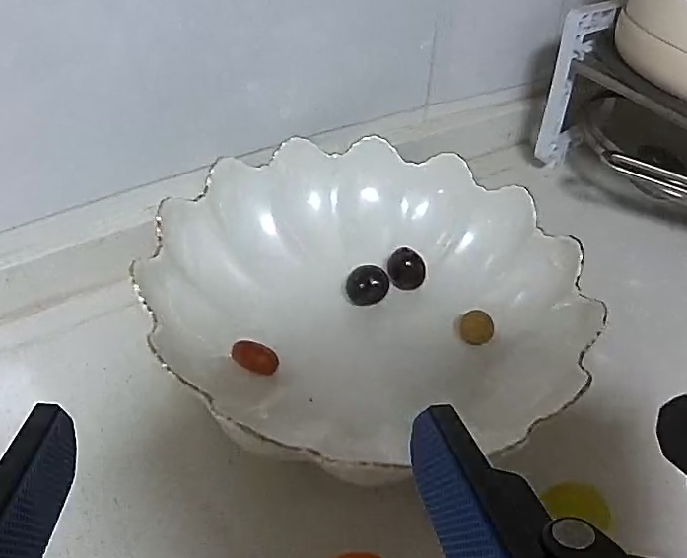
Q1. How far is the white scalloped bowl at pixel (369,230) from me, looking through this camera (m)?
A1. 0.463 meters

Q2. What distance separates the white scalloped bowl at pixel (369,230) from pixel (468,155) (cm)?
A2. 18.7 centimeters

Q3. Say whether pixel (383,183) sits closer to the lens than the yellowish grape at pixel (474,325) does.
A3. Nope

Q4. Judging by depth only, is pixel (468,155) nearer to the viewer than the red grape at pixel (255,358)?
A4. Nope

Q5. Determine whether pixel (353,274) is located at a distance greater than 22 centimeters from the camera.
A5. Yep

